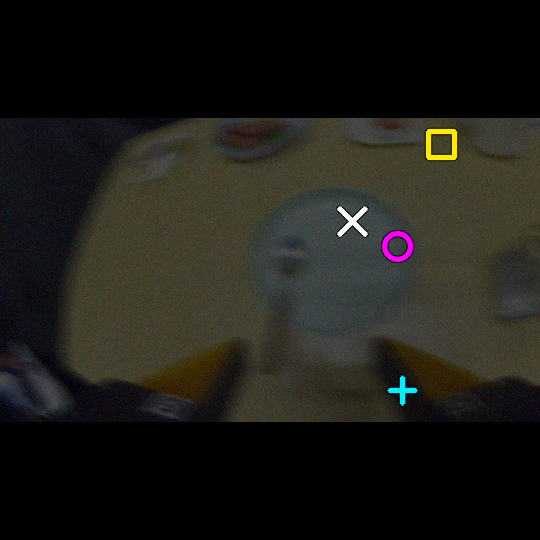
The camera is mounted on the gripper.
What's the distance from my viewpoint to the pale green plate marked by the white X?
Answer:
0.311 m
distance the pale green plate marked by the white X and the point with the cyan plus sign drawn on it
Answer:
0.262 m
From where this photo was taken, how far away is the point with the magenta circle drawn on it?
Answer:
0.277 m
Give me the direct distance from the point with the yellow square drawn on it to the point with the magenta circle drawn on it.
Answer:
0.249 m
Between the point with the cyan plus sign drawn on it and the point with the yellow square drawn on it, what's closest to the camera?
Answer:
The point with the cyan plus sign drawn on it
